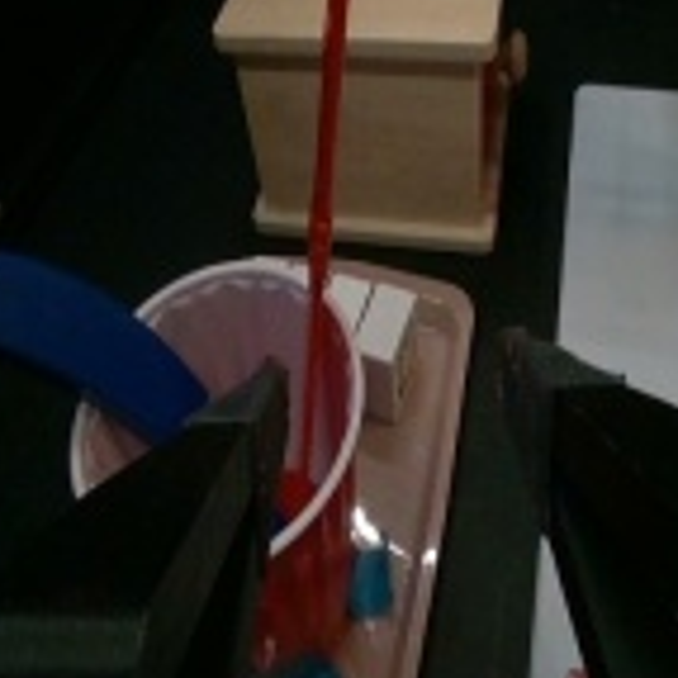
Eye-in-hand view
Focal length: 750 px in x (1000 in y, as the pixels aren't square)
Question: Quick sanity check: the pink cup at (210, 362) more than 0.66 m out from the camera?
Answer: no

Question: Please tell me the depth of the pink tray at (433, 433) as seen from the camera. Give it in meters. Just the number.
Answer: 0.335

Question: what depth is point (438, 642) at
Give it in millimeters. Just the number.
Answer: 294

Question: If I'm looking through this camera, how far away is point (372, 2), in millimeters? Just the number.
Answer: 346

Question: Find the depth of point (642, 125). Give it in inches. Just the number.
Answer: 16.2

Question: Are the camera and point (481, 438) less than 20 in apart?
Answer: yes

